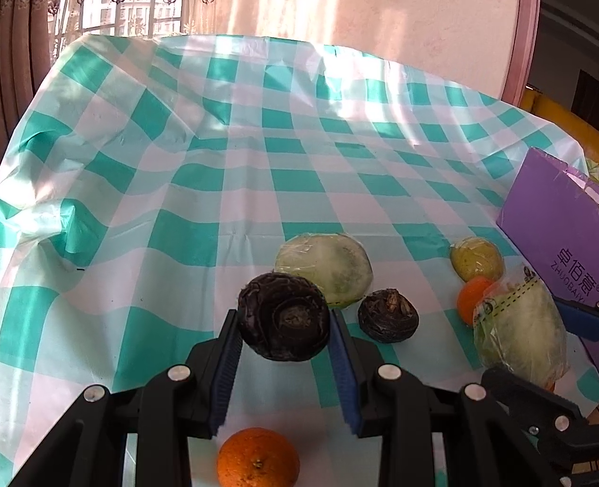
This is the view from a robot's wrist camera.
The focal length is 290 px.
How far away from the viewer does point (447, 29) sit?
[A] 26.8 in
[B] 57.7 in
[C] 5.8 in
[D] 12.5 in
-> A
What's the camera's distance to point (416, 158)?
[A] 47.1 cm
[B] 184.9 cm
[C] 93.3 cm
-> A
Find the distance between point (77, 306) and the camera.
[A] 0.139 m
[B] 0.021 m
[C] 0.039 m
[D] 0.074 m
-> A
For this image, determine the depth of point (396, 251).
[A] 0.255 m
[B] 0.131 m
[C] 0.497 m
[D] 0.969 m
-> A
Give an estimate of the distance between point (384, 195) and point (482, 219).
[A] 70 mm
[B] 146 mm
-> B
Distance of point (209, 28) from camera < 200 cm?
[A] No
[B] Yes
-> B
